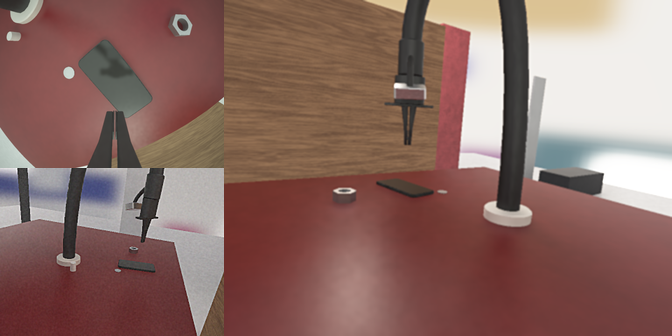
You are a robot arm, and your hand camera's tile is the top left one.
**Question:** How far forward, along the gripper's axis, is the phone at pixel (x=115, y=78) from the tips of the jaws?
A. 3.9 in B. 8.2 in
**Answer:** A

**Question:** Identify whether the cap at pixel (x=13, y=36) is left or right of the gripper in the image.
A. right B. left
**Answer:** B

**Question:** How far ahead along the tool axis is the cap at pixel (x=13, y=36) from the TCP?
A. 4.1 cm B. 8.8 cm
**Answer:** B

